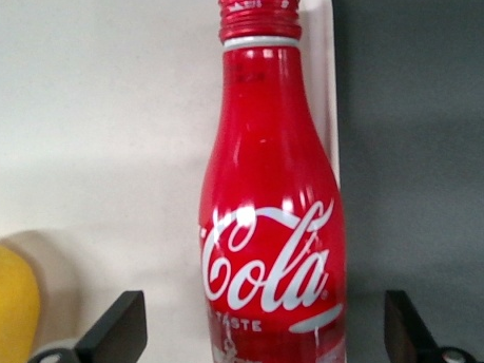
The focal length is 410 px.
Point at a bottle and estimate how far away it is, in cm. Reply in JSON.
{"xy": [271, 206], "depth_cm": 13.0}
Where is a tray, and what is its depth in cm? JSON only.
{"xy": [83, 48], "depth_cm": 17.6}
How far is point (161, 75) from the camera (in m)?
0.175
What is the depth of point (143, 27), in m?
0.174
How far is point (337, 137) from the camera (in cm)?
17.4
